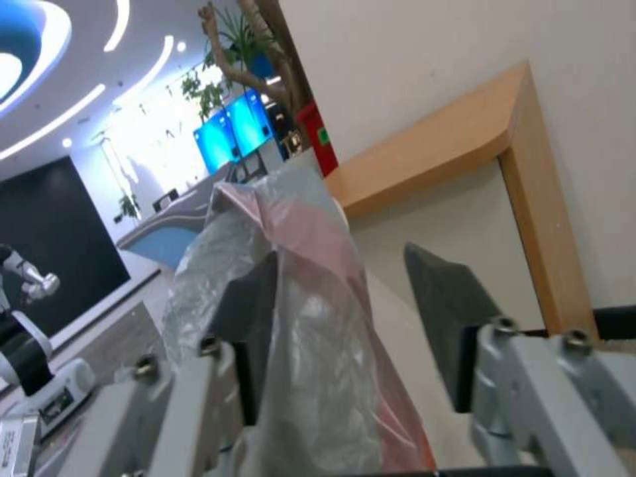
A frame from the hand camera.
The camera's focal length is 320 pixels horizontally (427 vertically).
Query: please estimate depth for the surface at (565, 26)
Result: Somewhere near 51.8cm.
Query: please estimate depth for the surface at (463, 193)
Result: Somewhere near 33.9cm.
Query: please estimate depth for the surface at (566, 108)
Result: Somewhere near 55.4cm.
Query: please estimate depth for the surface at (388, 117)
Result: Somewhere near 72.4cm.
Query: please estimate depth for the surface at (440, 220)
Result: Somewhere near 36.4cm.
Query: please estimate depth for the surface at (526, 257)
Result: Somewhere near 33.4cm.
